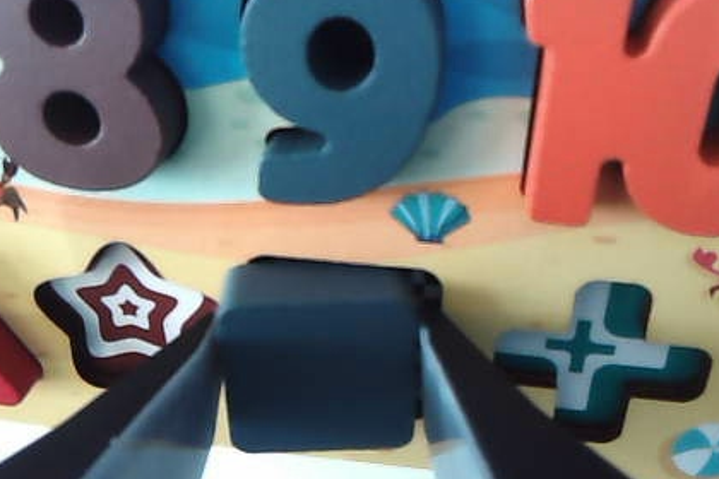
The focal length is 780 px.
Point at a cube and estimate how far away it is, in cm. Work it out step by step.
Position in the image: (317, 360)
Endpoints: (316, 450), (331, 263)
Size in the image = √((331 − 316)² + (450 − 263)²) = 188 px
True size ≈ 3.0 cm
Depth = focal length × true size ÷ size in the image = 780 × 3.0 ÷ 188 = 12.4 cm
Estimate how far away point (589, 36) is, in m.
0.105
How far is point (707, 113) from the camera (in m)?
0.115
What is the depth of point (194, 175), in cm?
13.2
